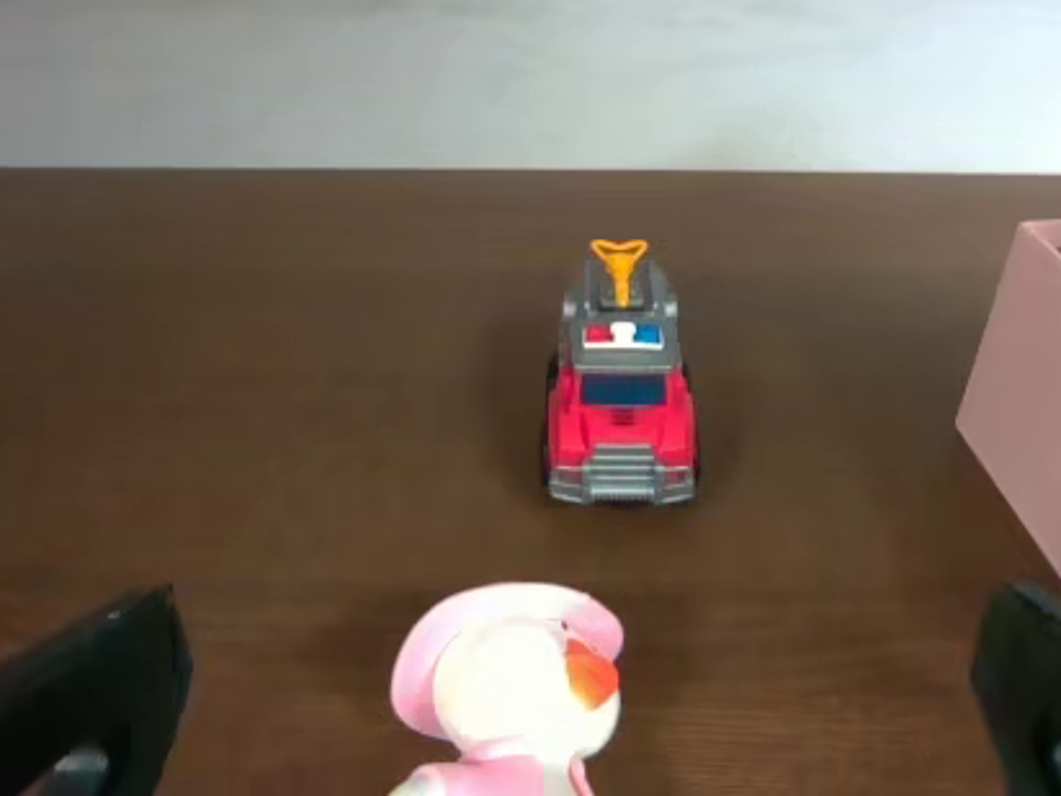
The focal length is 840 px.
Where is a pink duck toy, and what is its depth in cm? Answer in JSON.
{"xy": [508, 668], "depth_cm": 23.0}
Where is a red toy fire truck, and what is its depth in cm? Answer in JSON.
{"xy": [624, 395], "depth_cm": 32.1}
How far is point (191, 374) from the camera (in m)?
0.42
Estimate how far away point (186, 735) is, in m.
0.26
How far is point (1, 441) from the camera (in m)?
0.38
